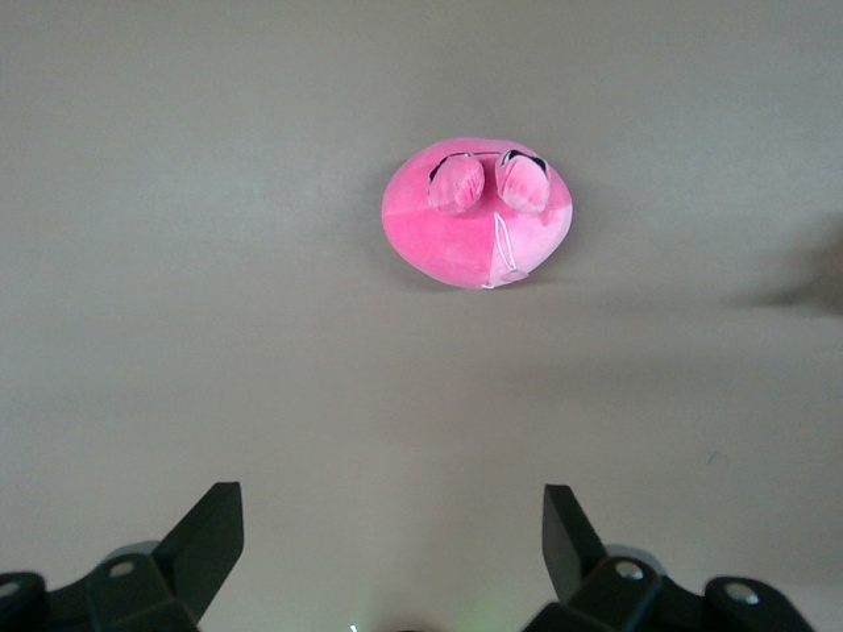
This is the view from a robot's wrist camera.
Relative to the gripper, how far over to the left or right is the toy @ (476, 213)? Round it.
right 2 inches

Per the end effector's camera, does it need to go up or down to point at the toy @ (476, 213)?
up

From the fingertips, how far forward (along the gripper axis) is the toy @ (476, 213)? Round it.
approx. 12 inches

